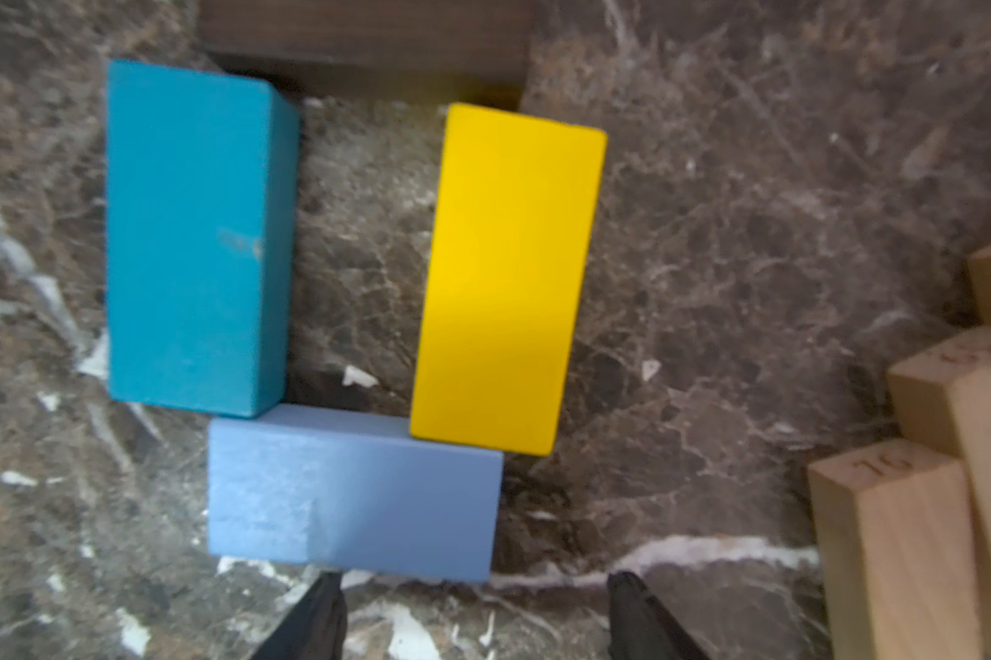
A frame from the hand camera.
Swinging the camera left or right would put the teal block at column 193, row 240 closer to the centre of view. Which is it?
Answer: left
If the image were flipped left-to-right, on which side of the slightly tilted yellow block at column 511, row 278 would the pale-blue block at column 354, row 495 be, left or right?
Answer: right
If the pale-blue block at column 354, row 495 drifted to the right in the image and the teal block at column 193, row 240 didn't move, would the two get closer horizontally?
Answer: no
If you read the image row by row starting at the top edge, which of the pale-blue block at column 354, row 495 or the teal block at column 193, row 240 comes up first?
Answer: the teal block
